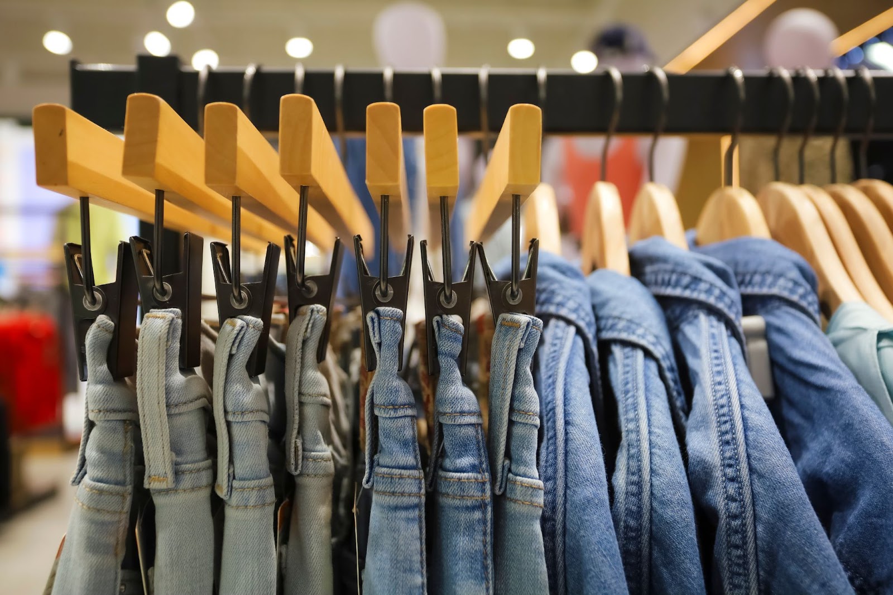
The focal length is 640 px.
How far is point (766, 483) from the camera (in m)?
0.473
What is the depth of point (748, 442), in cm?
48.6
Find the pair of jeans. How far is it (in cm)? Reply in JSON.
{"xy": [392, 471], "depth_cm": 44.7}
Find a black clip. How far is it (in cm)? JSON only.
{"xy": [102, 302], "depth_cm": 47.7}
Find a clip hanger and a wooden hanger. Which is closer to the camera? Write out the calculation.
Clip hanger: pixel (443, 194), depth: about 48.3 cm
Wooden hanger: pixel (657, 195), depth: about 71.2 cm
Comparison: 48.3 < 71.2
Closer: clip hanger
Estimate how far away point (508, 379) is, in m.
0.463
